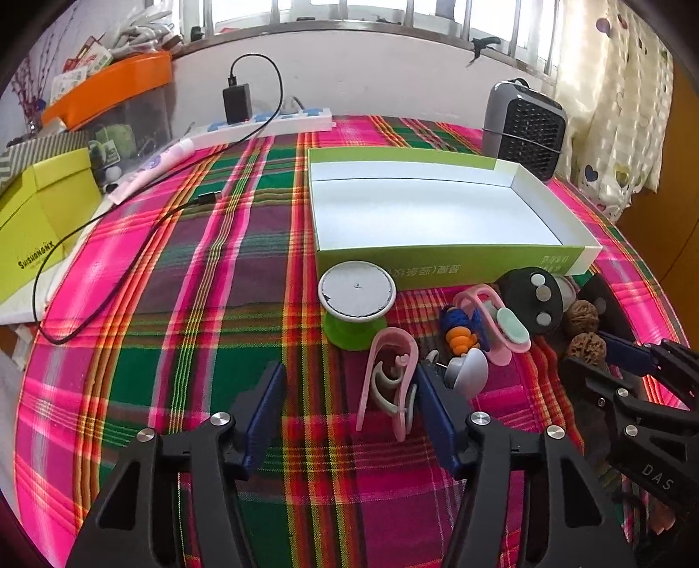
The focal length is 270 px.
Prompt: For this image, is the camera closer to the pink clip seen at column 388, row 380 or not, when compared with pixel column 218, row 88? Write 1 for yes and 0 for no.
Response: 1

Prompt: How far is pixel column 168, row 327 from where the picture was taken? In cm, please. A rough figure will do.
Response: Somewhere near 14 cm.

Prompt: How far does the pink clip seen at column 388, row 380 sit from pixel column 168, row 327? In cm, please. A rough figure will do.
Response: Just about 13 cm.

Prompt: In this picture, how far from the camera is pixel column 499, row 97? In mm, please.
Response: Somewhere near 209 mm.

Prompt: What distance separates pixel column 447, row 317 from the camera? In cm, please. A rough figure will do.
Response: It's about 13 cm away.

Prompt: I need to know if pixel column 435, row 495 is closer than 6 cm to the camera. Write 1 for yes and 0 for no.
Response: 0

